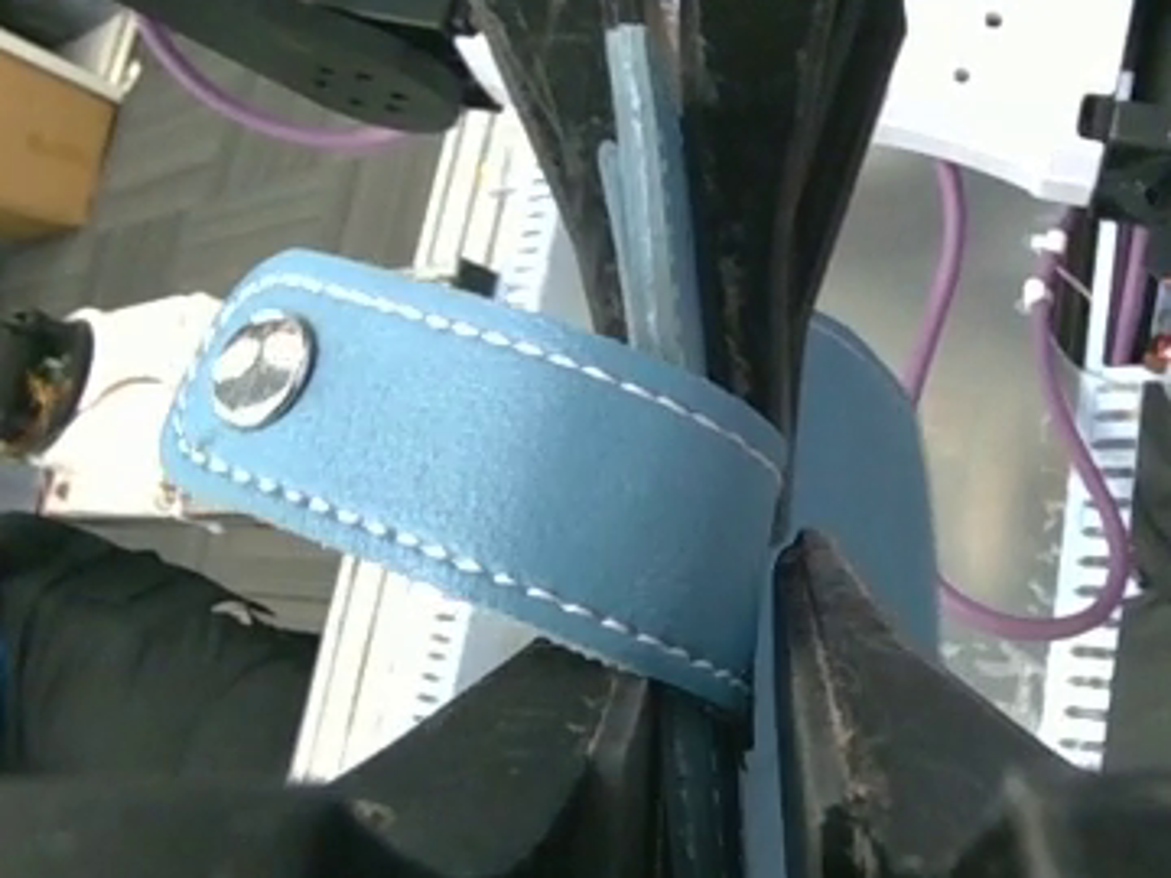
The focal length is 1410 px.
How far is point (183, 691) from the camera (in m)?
0.88
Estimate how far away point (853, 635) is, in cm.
10.5
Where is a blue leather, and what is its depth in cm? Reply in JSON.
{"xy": [512, 460], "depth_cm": 9.8}
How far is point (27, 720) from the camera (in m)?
0.94
